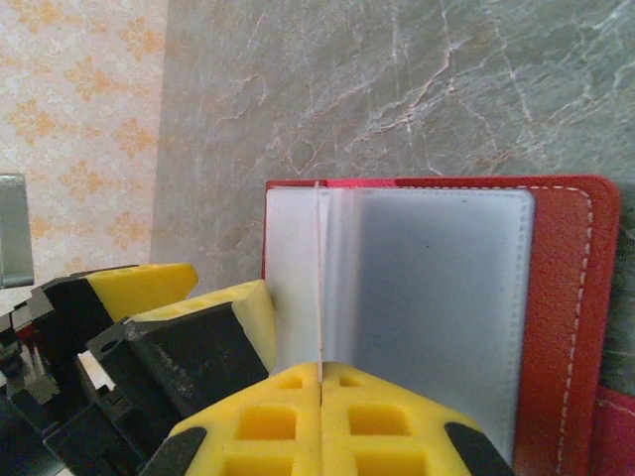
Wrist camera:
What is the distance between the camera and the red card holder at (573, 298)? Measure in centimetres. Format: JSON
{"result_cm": 7.6}
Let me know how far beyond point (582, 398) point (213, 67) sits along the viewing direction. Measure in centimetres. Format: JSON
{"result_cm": 25.3}
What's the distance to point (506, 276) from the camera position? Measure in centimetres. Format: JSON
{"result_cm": 8.6}
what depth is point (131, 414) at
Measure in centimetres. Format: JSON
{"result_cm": 12.8}
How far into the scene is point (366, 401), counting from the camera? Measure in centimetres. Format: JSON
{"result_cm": 7.1}
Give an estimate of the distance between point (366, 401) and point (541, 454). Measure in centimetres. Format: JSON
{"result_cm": 4.2}
